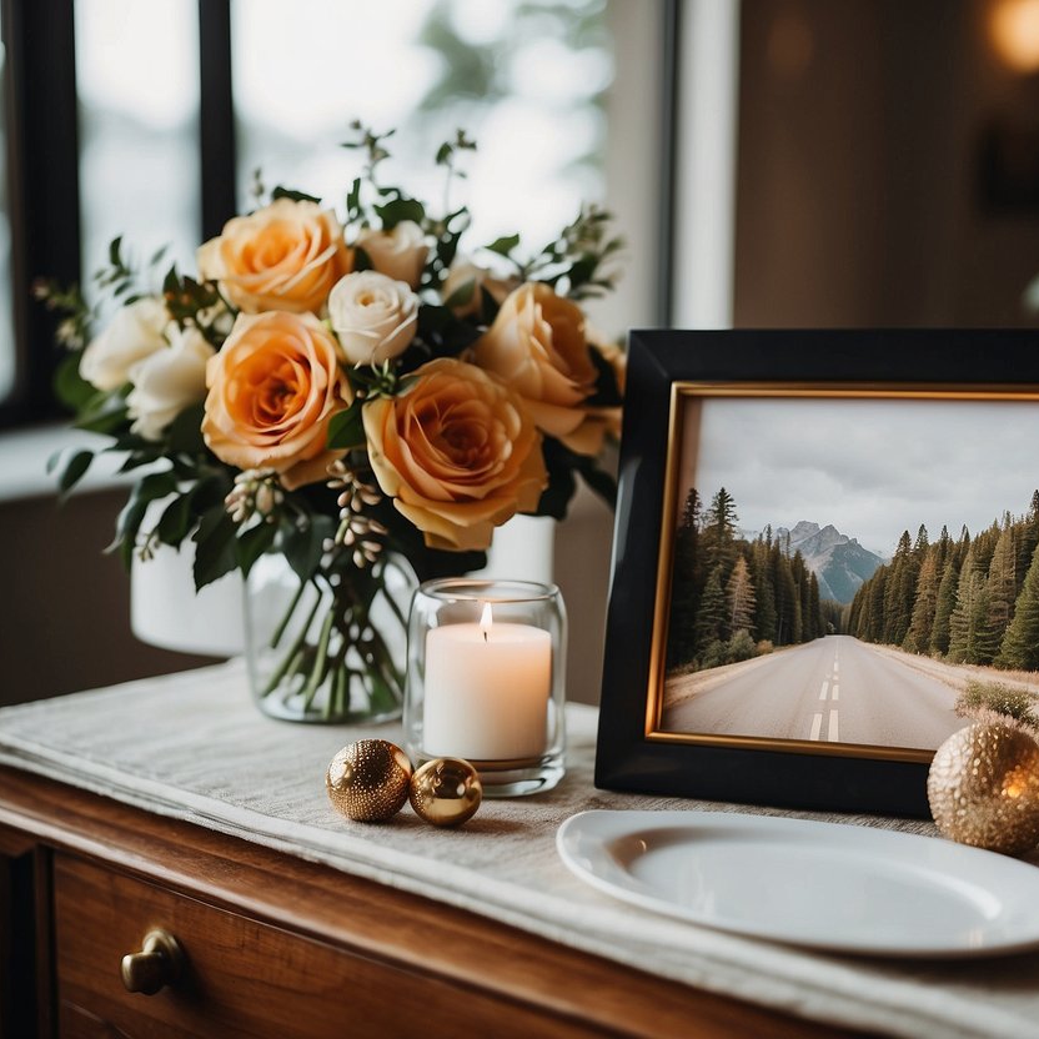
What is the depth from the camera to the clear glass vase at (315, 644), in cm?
112.7
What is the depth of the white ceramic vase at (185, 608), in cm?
124.1
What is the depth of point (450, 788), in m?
0.849
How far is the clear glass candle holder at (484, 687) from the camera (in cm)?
93.6
